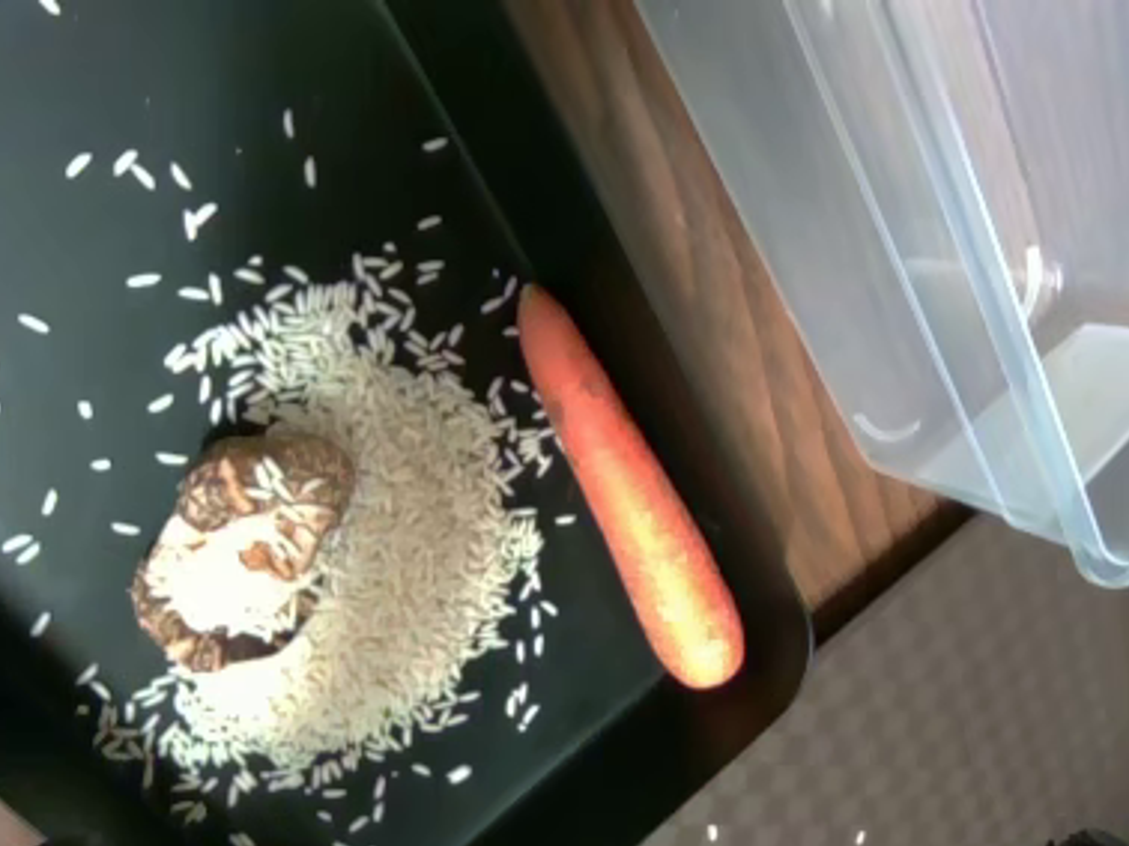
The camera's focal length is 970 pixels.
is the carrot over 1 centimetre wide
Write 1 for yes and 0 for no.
1

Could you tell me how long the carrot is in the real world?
13.3 centimetres

